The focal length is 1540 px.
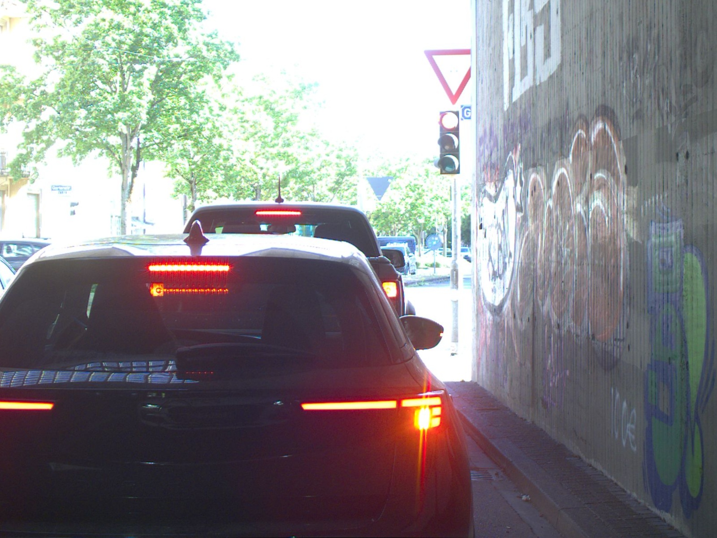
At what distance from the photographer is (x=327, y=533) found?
177 inches

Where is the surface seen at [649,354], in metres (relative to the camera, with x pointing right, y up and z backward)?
(1.59, -0.47, -8.44)

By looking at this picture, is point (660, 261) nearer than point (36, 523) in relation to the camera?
No

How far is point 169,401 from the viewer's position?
4275 mm

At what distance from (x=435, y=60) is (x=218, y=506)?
50.8 ft

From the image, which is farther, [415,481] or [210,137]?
[210,137]

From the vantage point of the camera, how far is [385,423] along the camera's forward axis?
4.40 metres

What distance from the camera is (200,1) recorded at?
179 ft

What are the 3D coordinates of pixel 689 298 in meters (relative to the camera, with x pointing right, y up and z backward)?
(1.61, -0.14, -7.48)

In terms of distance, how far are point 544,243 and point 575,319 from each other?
139 centimetres

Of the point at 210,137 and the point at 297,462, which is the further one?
the point at 210,137

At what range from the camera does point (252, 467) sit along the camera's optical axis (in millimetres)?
4326

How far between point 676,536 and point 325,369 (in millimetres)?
3689

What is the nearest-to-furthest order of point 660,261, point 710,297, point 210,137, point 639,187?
point 710,297 < point 660,261 < point 639,187 < point 210,137

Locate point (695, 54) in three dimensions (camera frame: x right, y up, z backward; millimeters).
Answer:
(1618, 1021, -7400)

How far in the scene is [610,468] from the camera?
947cm

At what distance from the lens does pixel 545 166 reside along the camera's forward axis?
39.5 ft

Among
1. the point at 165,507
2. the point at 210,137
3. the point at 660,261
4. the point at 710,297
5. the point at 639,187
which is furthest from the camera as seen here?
the point at 210,137

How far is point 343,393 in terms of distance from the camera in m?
4.38

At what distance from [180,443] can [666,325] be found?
427 centimetres

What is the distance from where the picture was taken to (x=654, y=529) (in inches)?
305

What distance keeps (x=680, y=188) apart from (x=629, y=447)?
72.5 inches

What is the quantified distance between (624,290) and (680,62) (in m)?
1.78
